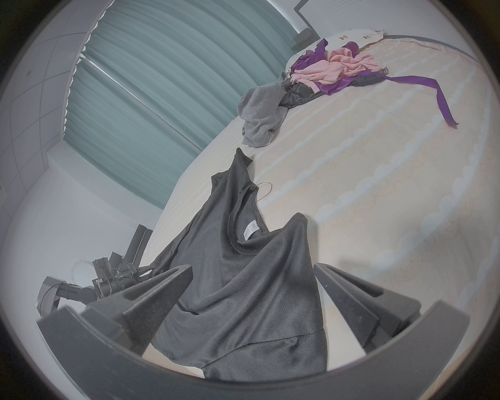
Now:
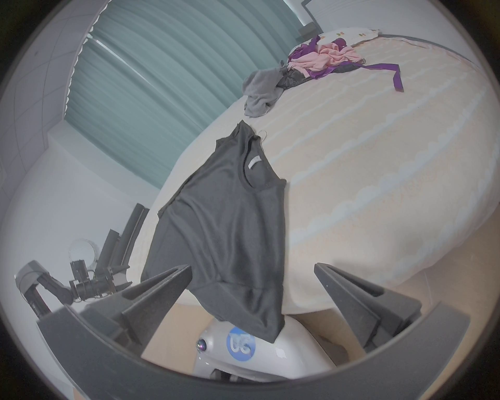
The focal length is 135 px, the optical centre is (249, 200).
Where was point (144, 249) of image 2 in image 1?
hidden
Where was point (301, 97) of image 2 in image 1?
[315, 121]
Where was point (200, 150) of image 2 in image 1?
[197, 180]
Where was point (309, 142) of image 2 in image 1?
[343, 220]
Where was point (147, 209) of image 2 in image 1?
[150, 230]
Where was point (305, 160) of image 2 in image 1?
[338, 259]
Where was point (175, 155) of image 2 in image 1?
[175, 175]
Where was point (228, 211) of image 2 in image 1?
[227, 307]
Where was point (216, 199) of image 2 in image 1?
[212, 276]
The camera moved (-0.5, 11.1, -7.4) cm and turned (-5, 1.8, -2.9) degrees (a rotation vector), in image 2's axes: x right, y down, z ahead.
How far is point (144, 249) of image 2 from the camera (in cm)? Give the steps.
Match in image 1: hidden, so can't triangulate
Depth ≈ 53.9 cm
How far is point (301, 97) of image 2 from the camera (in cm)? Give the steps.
Match in image 1: (315, 121)
Lens distortion: too large to triangulate
Depth ≈ 31.1 cm
